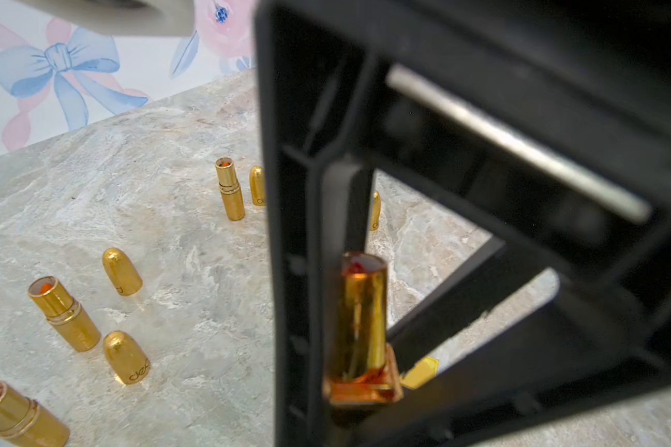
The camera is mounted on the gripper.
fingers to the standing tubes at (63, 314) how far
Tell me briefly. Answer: The distance separating the standing tubes at (63, 314) from the fingertips is 23.5 centimeters.
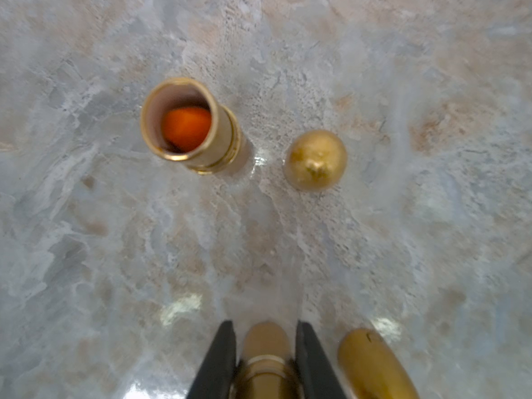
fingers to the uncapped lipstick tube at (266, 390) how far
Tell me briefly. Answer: The distance separating the uncapped lipstick tube at (266, 390) from the fingertips is 2.2 centimeters.
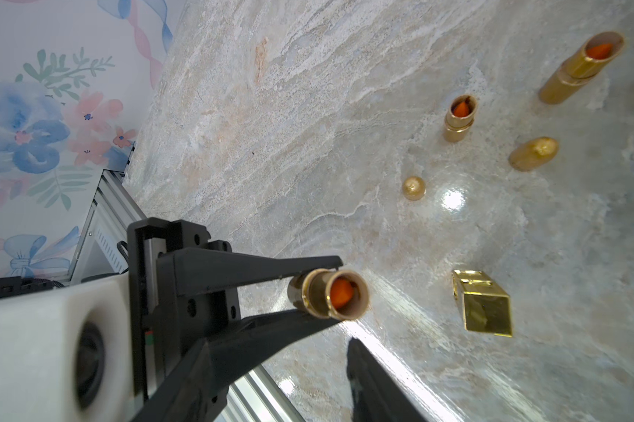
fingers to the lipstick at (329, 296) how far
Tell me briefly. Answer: The distance separating the lipstick at (329, 296) from the fingertips is 2.8 centimeters.
